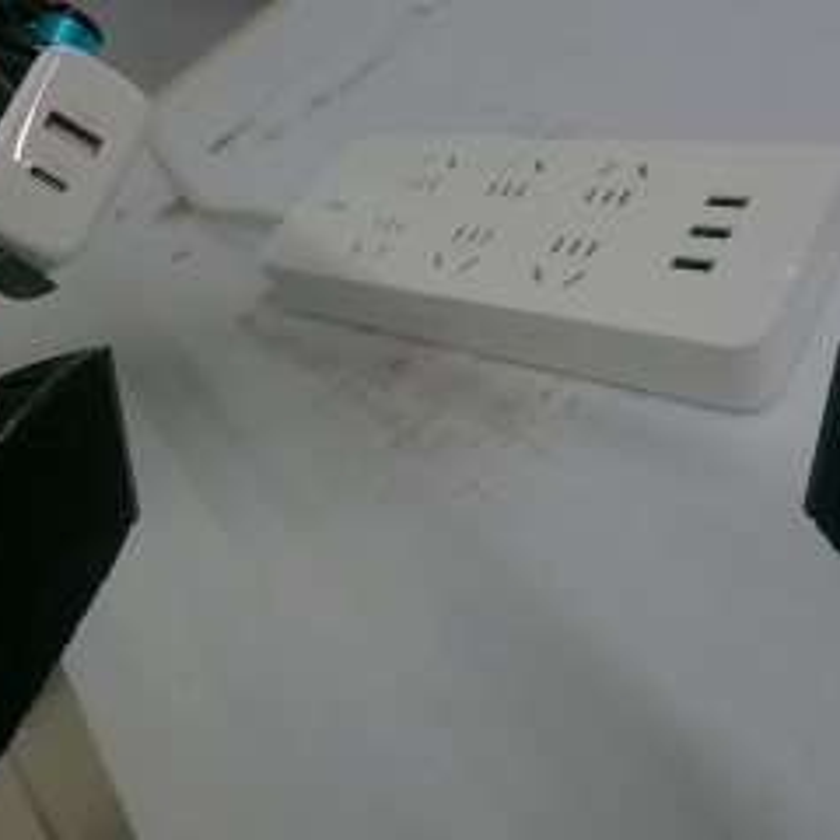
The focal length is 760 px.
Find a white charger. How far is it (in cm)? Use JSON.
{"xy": [71, 127], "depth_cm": 17.5}
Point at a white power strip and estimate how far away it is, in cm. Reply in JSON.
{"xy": [624, 264], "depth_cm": 23.8}
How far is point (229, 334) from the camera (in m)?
0.35
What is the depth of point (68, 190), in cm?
17.5
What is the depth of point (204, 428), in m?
0.32
